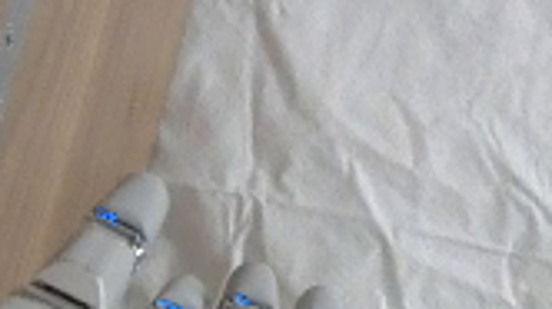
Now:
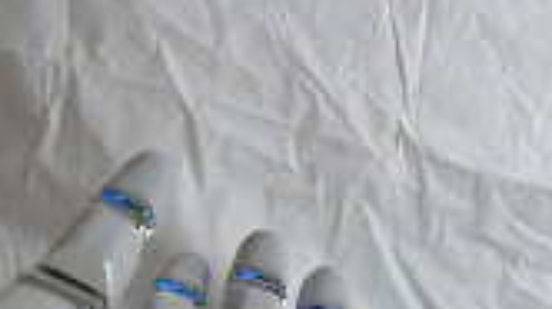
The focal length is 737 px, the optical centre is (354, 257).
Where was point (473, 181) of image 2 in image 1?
out of view
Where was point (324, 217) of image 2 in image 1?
out of view
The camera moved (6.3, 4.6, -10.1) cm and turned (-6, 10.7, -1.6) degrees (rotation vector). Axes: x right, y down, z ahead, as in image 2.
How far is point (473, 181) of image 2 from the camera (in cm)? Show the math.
Match in image 1: out of view, so can't triangulate
Depth by eye ≈ 68.9 cm
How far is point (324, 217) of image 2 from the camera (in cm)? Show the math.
Match in image 1: out of view, so can't triangulate
Depth by eye ≈ 64.7 cm
